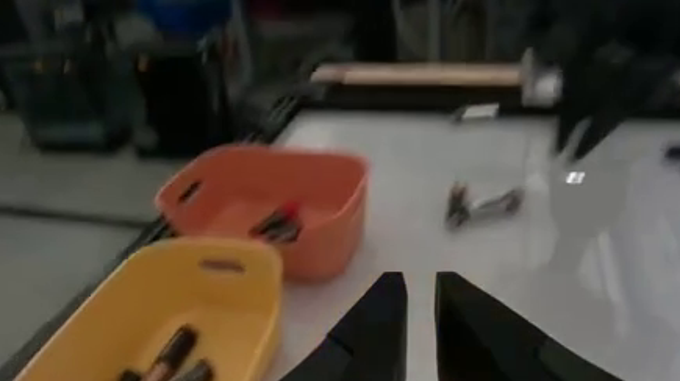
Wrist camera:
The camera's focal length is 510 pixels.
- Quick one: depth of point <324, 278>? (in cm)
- 37.1 cm
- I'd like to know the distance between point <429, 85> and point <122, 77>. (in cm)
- 226.3 cm
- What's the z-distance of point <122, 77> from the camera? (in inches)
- 100.9 in
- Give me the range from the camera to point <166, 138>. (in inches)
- 102.1 in
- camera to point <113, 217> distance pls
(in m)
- 2.157 m
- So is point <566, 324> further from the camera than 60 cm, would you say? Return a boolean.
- false
